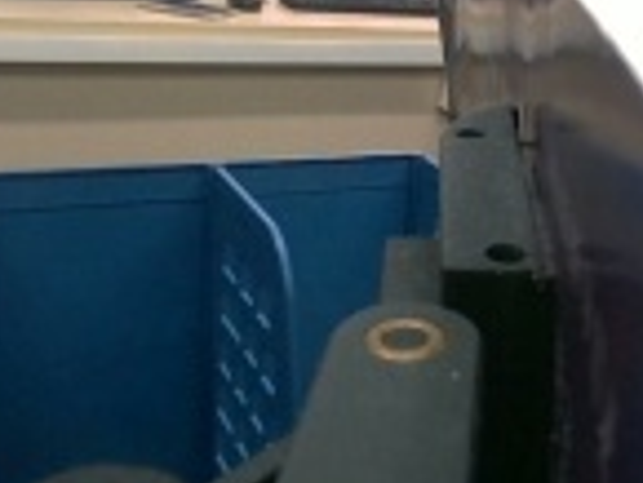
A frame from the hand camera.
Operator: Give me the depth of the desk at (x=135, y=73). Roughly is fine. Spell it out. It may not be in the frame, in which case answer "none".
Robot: One hundred fifty-two centimetres.
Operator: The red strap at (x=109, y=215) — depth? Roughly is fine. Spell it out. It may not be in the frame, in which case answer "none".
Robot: none
